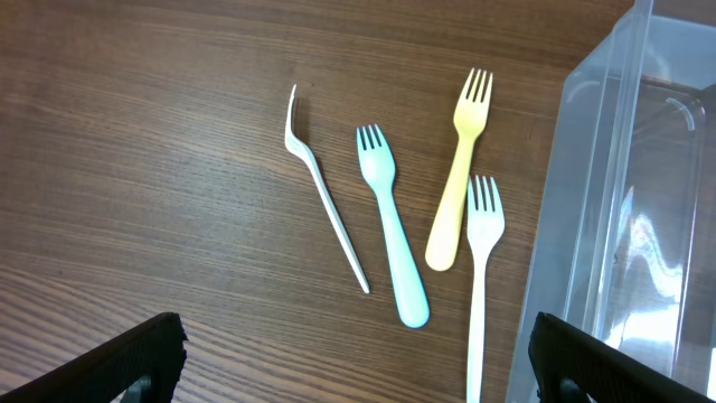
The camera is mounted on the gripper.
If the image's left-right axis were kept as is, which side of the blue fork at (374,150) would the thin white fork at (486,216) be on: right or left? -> Right
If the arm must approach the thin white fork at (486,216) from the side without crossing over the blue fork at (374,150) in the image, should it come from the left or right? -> Right
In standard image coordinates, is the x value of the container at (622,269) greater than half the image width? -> Yes
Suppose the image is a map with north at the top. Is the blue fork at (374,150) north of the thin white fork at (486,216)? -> Yes
